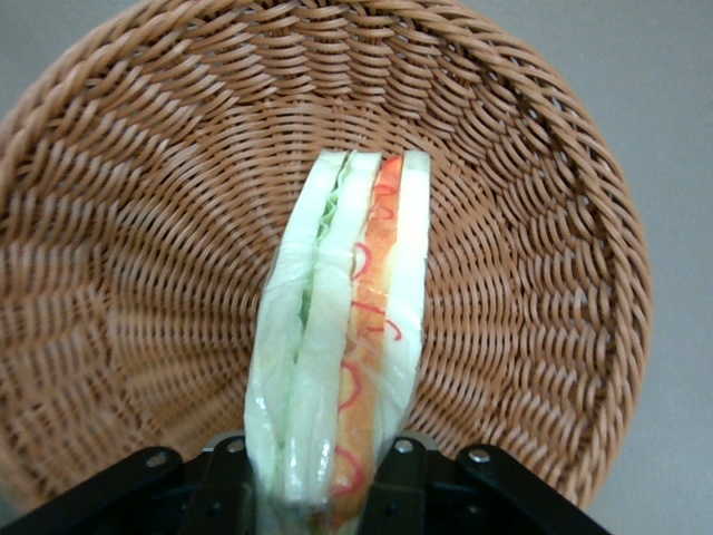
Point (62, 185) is 0.037 metres above the table.
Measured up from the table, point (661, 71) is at 0.000 metres.
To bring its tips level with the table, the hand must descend 0.078 metres.
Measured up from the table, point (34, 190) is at 0.045 metres.
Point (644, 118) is 0.000 metres above the table.
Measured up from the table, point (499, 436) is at 0.023 metres.
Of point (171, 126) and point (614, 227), point (171, 126) is lower.
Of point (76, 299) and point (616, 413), point (616, 413) is higher.
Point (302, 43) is 0.039 metres above the table.
